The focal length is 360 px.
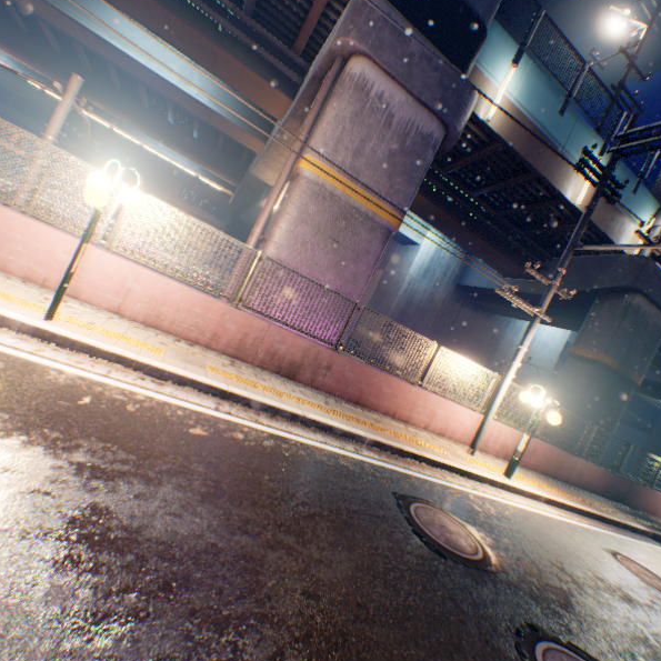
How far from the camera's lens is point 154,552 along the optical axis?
247 centimetres

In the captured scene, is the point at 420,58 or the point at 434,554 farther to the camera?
the point at 420,58

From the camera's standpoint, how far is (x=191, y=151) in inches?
1017

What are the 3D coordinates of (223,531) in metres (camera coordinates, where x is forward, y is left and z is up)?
(2.95, 0.87, -1.63)

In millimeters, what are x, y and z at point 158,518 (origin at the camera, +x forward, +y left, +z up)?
(2772, 1311, -1426)

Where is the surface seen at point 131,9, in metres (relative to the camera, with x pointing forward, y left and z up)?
(11.28, 6.41, 10.38)

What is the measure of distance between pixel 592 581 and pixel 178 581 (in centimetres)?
640

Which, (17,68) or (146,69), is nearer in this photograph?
(146,69)

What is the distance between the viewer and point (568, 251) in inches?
364

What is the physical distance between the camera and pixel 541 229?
50.8 feet

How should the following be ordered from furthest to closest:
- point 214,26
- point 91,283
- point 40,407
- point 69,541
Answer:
1. point 214,26
2. point 91,283
3. point 40,407
4. point 69,541

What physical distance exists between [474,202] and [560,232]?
421 cm

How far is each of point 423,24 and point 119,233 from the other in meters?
9.14

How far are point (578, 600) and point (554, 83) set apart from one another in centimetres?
3129

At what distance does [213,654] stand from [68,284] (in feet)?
16.1

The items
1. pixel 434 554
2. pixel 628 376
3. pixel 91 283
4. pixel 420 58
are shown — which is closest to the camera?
pixel 434 554

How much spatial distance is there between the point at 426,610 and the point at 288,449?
2.49 metres

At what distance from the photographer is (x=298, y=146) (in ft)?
29.5

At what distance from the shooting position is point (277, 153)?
15185 millimetres

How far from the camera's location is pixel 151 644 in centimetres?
193

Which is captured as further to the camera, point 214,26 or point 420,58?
point 214,26

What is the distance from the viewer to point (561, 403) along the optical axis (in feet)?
49.2

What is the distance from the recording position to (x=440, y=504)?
18.7 feet
